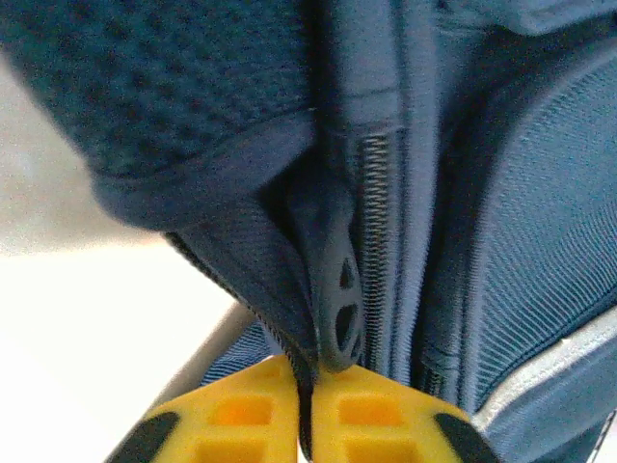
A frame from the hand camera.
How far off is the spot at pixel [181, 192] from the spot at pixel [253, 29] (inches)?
It comes to 1.3 inches.
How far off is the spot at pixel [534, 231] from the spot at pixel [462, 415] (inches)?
It comes to 2.8 inches.
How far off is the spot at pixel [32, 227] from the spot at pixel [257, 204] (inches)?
It comes to 2.4 inches.
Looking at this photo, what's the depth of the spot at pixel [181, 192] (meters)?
Roughly 0.066 meters.
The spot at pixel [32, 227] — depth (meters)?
The spot at pixel [32, 227] sits about 0.093 meters away.
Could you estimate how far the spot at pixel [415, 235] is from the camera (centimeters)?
The camera is 8.3 centimeters from the spot at pixel [415, 235].
